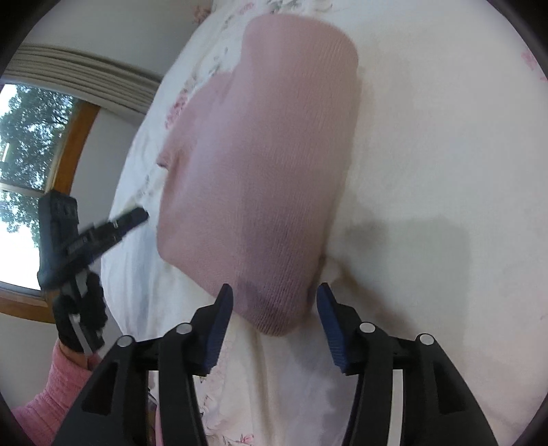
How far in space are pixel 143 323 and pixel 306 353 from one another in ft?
1.090

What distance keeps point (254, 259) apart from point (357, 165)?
9.6 centimetres

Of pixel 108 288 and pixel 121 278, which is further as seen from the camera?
pixel 108 288

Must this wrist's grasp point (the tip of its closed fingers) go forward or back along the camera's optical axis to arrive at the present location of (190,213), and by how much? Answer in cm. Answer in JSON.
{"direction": "forward", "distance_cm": 5.3}

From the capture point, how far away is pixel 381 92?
12.8 cm

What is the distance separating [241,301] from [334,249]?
74mm

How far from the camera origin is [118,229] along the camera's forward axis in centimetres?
19.9

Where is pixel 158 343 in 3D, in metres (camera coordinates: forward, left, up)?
(0.067, 0.046, -0.044)

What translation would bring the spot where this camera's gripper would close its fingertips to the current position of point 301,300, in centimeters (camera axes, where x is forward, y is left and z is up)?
(0.5, -1.7, -0.7)

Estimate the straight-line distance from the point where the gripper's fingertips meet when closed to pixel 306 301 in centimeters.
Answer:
2.5

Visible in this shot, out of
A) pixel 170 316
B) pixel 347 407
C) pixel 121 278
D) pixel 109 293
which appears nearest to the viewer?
pixel 347 407

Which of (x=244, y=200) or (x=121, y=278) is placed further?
(x=121, y=278)

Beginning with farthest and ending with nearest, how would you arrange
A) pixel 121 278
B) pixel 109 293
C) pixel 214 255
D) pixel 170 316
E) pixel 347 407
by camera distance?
pixel 109 293
pixel 121 278
pixel 170 316
pixel 214 255
pixel 347 407

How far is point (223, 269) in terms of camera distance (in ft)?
0.507

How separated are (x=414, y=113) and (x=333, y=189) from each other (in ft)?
0.291

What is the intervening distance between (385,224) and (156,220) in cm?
34.5

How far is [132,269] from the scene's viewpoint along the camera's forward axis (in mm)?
381

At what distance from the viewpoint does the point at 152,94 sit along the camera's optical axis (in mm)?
903

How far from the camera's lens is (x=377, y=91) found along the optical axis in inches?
5.11

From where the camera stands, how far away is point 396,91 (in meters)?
0.118

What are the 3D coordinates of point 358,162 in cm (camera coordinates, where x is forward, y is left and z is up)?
(13.3, -5.9, 5.0)

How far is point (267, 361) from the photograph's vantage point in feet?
0.475

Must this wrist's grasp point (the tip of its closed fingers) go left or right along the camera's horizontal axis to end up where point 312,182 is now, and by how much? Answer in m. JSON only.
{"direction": "right", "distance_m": 0.023}

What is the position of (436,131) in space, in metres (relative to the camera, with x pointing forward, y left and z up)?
(0.098, -0.109, 0.068)

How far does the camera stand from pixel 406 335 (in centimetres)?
9.4

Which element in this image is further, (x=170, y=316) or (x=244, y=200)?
(x=170, y=316)

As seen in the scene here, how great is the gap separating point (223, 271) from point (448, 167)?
0.173 meters
